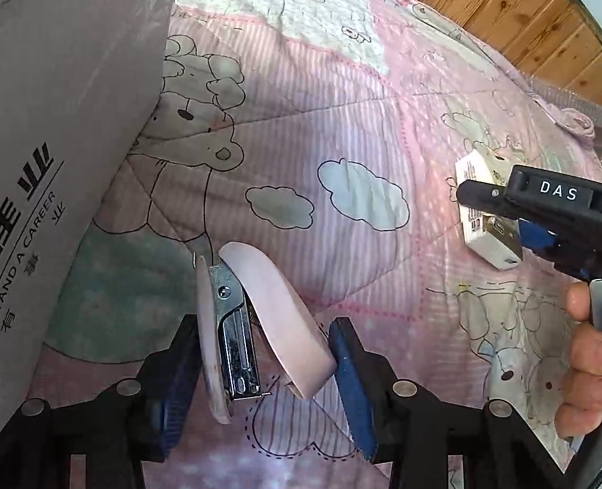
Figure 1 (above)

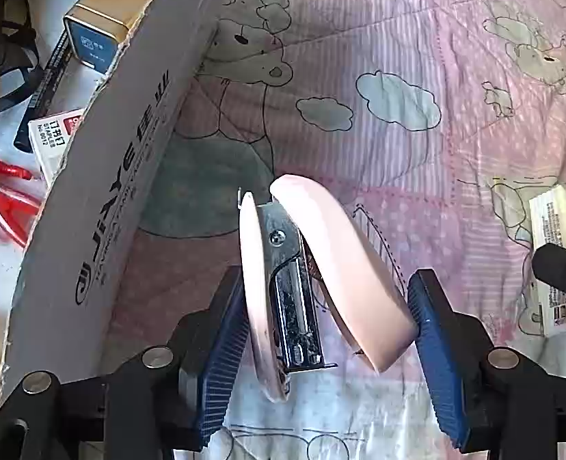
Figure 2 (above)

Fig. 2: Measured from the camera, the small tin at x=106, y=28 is 20.3 cm away.
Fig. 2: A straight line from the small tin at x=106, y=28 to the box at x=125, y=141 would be 10.6 cm long.
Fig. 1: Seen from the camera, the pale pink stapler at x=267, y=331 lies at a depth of 10.0 cm.
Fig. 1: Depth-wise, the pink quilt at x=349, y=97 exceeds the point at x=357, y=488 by 10.7 cm.
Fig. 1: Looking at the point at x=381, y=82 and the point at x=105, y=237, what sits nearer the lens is the point at x=105, y=237.
